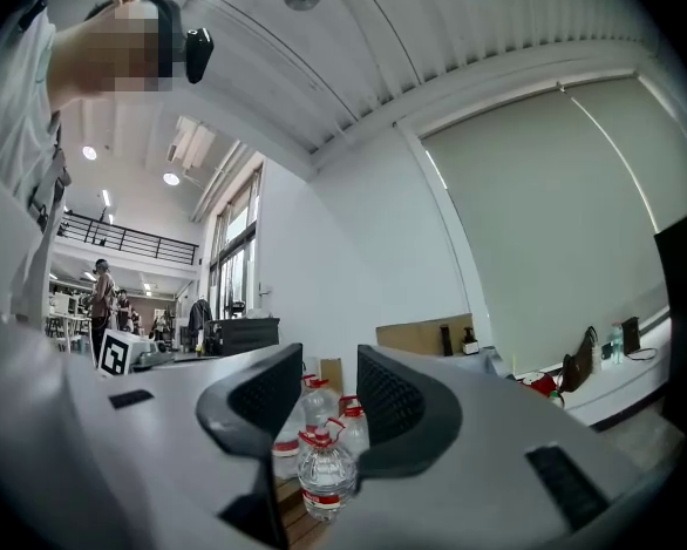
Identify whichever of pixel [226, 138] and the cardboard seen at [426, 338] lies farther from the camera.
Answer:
Pixel [226, 138]
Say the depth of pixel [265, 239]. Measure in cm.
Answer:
About 229.0 cm
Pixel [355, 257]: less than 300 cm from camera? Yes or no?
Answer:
Yes
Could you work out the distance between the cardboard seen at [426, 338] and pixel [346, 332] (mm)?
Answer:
About 605 mm
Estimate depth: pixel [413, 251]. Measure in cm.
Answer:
About 117.8 cm
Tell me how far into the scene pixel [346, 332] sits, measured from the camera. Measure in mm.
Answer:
About 1379 mm
